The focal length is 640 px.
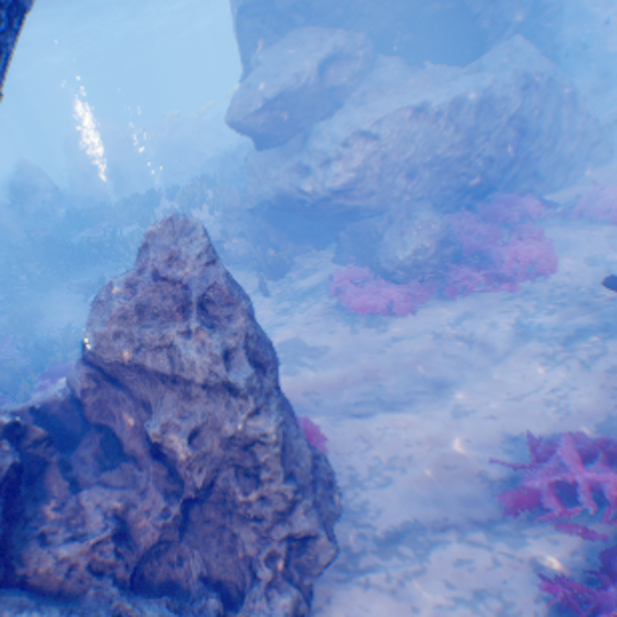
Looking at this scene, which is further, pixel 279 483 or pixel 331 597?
pixel 331 597

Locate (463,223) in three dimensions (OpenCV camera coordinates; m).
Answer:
(3.14, -1.83, 14.70)

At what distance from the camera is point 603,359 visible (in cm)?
1071

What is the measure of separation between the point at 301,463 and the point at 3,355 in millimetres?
9748

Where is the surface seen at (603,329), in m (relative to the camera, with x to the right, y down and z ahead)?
(4.54, 0.33, 11.49)

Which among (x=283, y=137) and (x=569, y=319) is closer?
(x=569, y=319)

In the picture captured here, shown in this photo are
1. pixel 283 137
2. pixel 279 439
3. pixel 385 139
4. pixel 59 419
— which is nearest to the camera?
pixel 279 439

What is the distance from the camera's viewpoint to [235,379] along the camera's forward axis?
6235 millimetres

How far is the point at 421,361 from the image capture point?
1153 cm

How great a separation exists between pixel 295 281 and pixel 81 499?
1000 centimetres

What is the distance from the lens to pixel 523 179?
16151 mm

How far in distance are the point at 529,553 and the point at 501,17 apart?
1354cm

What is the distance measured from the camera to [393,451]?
30.8 ft

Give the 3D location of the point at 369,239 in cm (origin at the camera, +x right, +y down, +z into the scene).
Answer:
(119, -152, 1463)

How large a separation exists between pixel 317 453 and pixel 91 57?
68.2m

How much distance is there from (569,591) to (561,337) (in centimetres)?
532

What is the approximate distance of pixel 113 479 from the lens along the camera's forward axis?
6.56 m

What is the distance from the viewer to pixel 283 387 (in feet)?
35.8

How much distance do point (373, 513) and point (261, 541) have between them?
2.06m

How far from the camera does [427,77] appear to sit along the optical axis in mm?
15811

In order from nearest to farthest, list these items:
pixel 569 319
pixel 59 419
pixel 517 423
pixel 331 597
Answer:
pixel 331 597 < pixel 59 419 < pixel 517 423 < pixel 569 319

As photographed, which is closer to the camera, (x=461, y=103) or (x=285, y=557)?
(x=285, y=557)

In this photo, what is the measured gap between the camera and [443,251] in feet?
45.5
